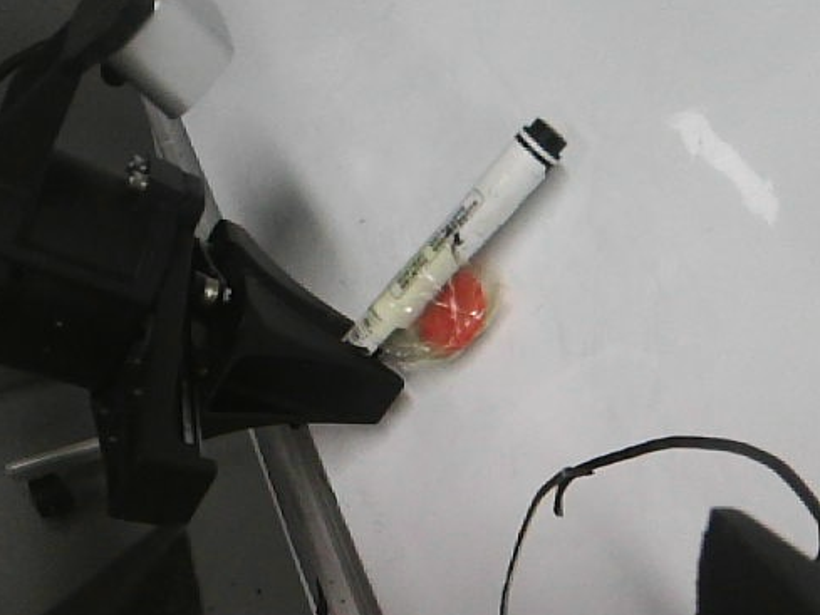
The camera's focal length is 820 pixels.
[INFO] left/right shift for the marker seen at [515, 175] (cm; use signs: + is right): +2.2
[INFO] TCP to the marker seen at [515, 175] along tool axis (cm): 17.1
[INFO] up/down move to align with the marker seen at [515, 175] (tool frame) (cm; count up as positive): +3.2
